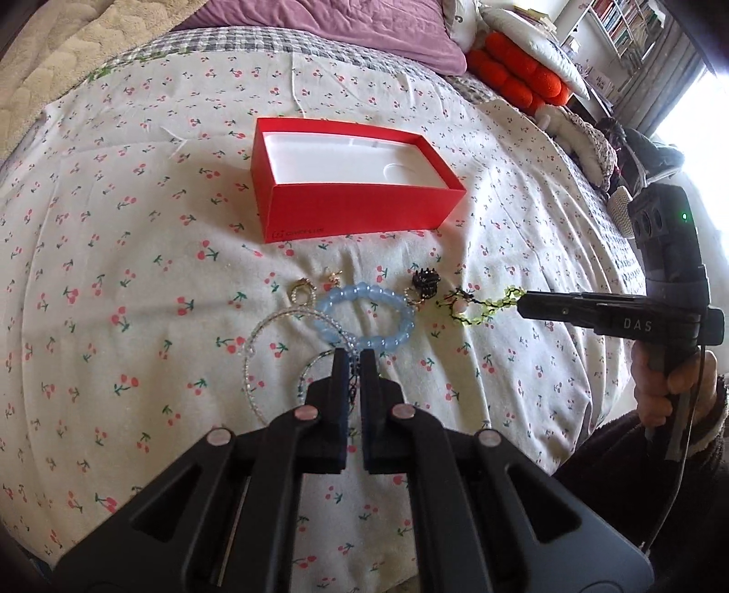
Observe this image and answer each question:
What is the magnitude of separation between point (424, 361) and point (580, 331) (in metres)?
0.28

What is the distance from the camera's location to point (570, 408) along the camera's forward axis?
22.6 cm

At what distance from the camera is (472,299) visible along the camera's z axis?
0.800ft

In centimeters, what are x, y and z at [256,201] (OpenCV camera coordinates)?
(-8.2, -7.4, 22.3)

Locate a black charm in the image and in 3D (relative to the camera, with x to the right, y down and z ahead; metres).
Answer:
[424,282], at (0.061, -0.005, 0.229)

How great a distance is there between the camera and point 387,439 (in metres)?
0.07

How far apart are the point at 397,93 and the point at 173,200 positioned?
1.314ft

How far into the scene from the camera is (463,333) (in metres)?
0.22

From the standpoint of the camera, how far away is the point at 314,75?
32.7 centimetres

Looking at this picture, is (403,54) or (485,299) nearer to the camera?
(485,299)

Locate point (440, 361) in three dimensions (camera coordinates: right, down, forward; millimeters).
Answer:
(70, 59, 210)

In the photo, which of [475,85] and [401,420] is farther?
[475,85]

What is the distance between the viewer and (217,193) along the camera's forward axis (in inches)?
7.88

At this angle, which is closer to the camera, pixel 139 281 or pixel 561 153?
pixel 139 281

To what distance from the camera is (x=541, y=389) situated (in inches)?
8.99

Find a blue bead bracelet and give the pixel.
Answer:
(364,314)

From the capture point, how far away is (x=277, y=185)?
0.16 metres

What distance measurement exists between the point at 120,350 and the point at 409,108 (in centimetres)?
50.7

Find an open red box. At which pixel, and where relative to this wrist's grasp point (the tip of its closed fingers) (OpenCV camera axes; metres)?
(356, 200), offset (0.003, -0.098, 0.069)

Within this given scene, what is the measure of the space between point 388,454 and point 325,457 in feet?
0.06
